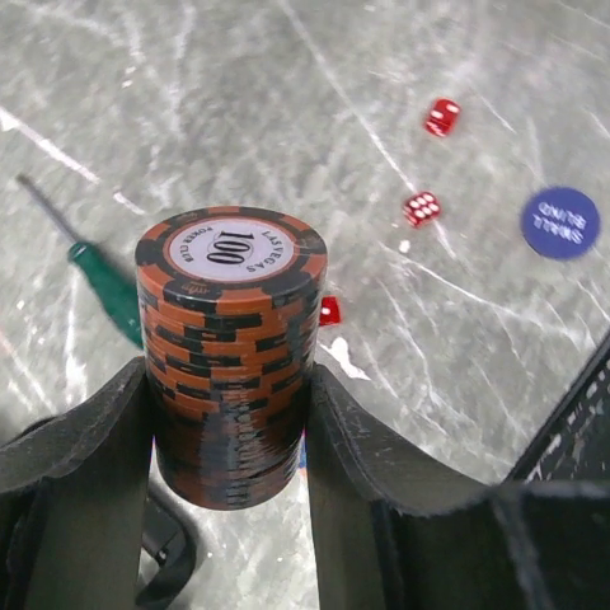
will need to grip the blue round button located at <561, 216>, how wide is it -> 4.7cm
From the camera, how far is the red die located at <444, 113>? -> 35.3cm
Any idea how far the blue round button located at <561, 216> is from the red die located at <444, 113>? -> 10.0cm
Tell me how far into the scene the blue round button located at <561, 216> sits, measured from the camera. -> 34.9cm
